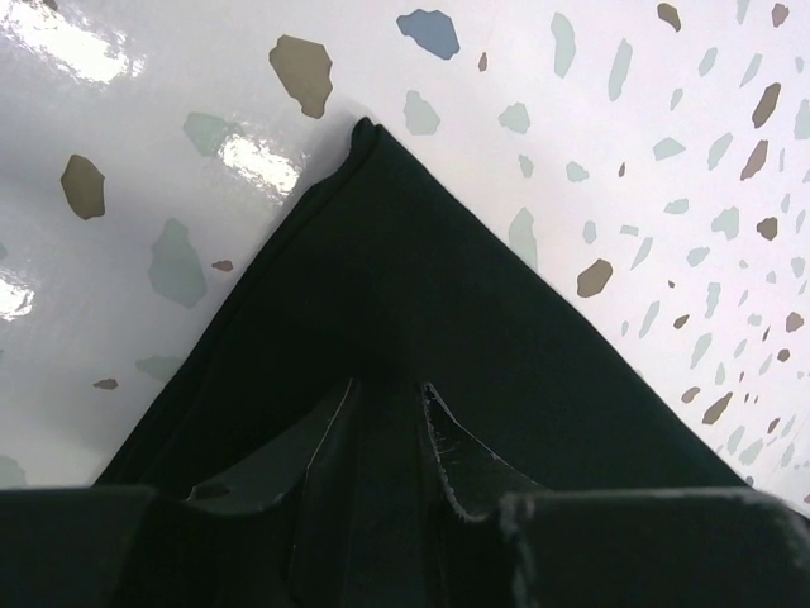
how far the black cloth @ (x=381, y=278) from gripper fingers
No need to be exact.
3cm.
